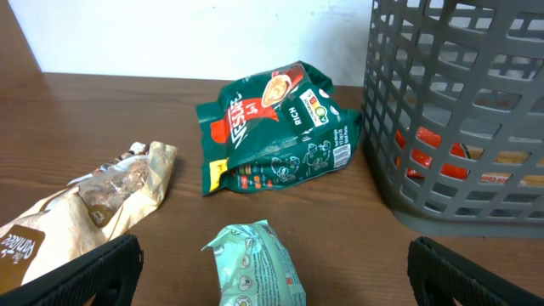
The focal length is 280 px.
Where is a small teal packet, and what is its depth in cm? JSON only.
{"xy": [259, 281], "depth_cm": 20.1}
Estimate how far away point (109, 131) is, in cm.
43.8
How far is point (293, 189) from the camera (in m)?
0.344
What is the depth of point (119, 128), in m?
0.446
